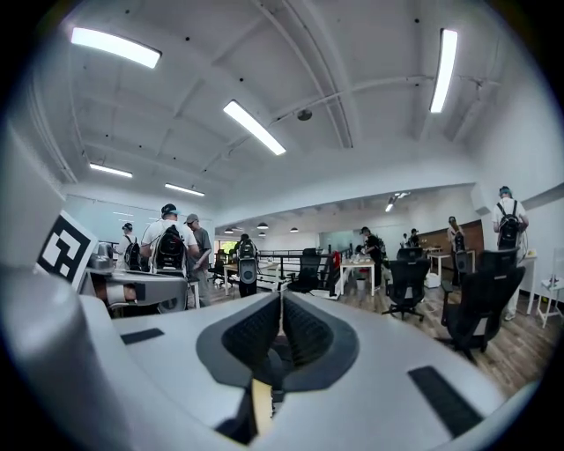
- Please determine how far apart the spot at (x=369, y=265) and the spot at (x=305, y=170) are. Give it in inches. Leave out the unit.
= 109.7
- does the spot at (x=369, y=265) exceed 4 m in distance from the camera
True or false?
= False
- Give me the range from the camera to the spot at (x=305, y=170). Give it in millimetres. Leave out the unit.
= 3325
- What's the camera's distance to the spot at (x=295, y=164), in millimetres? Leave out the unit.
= 3489
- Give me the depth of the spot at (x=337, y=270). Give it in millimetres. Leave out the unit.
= 3096
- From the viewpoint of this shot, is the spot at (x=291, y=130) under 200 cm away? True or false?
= False
